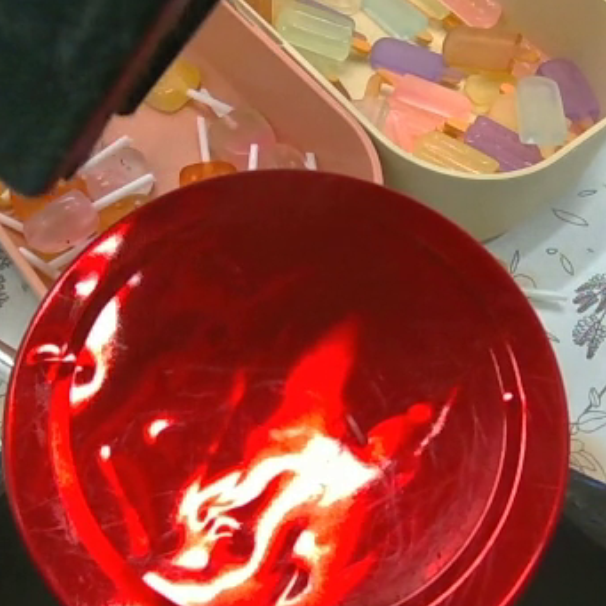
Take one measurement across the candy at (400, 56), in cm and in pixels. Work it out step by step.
Actual size ≈ 3.0 cm
Edge pixels: (370, 49), (448, 67)
Size in pixels = sqrt((448 - 370)^2 + (67 - 49)^2) = 80 px
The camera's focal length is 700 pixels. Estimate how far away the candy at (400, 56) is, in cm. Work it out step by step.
Distance = focal length * actual size / size in pixels = 700 * 3.0 / 80 = 26.2 cm
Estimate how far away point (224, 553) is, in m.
0.08
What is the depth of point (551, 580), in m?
0.10
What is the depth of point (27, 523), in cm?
7.6
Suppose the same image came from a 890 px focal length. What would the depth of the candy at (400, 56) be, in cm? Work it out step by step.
Distance = focal length * actual size / size in pixels = 890 * 3.0 / 80 = 33.4 cm
